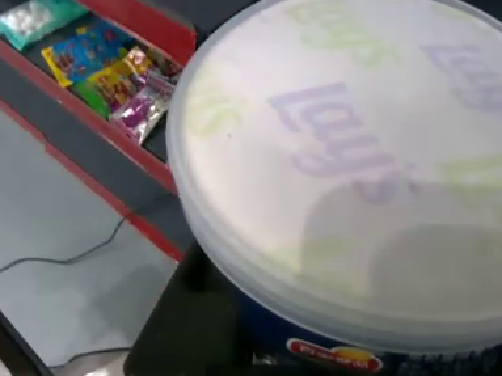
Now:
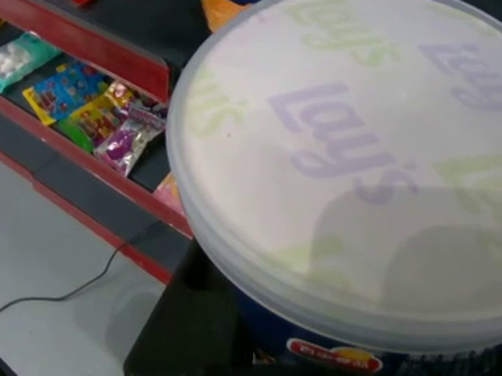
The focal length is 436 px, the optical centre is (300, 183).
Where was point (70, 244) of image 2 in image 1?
[78, 208]
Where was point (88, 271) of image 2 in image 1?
[94, 237]
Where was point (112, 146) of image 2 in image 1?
[127, 113]
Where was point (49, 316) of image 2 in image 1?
[53, 278]
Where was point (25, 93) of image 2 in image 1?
[44, 53]
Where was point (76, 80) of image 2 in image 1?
[96, 44]
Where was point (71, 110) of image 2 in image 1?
[89, 74]
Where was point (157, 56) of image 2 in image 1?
[185, 20]
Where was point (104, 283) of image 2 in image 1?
[109, 250]
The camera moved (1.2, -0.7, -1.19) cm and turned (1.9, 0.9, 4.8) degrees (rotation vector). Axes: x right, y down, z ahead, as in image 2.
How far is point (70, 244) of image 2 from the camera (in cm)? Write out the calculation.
Match in image 1: (78, 208)
Lens distortion: small
Corrected for the turn = (78, 208) rotated by (-1.9, -0.9, -4.8) degrees = (72, 242)
Parallax in x = 72 − 70 = 2 px, too small to triangulate
Estimated depth ≈ 136.4 cm
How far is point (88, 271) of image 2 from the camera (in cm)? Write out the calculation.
Match in image 1: (94, 237)
Lens distortion: small
Corrected for the turn = (94, 237) rotated by (-1.9, -0.9, -4.8) degrees = (90, 270)
Parallax in x = 90 − 88 = 2 px, too small to triangulate
Estimated depth ≈ 131.4 cm
